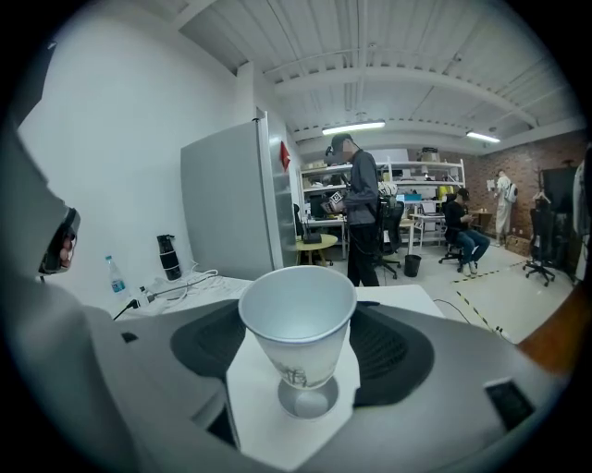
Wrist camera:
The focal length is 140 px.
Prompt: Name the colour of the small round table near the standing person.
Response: The small round table is yellow.

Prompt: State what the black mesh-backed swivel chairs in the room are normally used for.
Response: They are normally used for sitting on while working at a desk.

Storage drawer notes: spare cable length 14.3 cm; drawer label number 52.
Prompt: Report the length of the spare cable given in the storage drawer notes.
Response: The spare cable is 14.3 cm long.

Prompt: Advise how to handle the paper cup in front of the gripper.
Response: Grip it gently to avoid crushing it.

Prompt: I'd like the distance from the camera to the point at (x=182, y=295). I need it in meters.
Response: The camera is 0.46 m from the point at (x=182, y=295).

